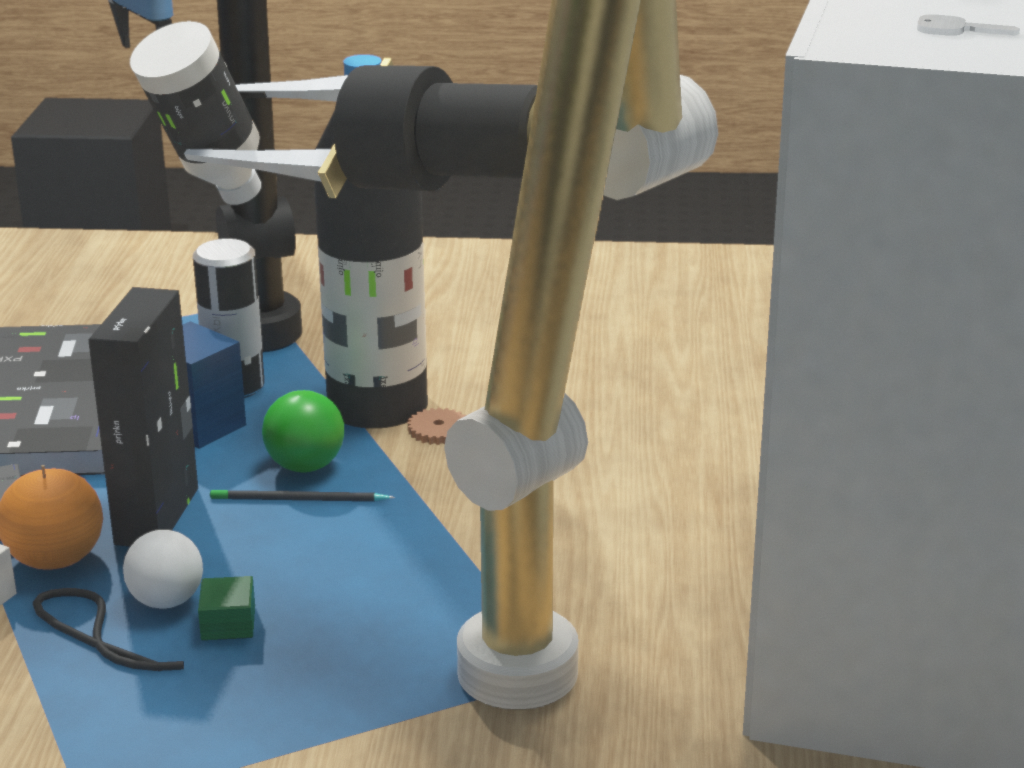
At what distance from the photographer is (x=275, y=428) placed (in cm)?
151.5

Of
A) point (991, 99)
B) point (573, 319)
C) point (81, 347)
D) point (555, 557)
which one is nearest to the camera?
point (991, 99)

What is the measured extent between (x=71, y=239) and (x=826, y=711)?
3.521 feet

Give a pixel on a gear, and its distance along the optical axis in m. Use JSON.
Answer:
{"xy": [432, 425], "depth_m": 1.603}

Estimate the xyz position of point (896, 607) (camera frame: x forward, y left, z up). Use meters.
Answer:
(1.165, -0.237, -0.138)

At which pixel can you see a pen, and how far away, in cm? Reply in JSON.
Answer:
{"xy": [297, 495], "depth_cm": 150.6}

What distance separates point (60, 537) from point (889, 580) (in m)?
0.607

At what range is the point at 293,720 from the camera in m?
1.260

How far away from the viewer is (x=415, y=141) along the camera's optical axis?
122.2cm

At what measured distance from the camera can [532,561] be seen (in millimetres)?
1232

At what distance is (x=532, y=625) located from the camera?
4.119ft

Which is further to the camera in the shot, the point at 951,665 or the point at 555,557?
the point at 555,557

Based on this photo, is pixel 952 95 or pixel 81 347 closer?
pixel 952 95

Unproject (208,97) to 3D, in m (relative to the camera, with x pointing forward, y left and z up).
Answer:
(1.278, 0.205, 0.194)

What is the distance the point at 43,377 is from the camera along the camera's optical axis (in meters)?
1.651

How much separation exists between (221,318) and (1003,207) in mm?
784

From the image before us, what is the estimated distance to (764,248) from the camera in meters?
1.946

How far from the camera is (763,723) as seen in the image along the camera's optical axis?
1.231 metres

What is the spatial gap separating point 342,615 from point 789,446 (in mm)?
394
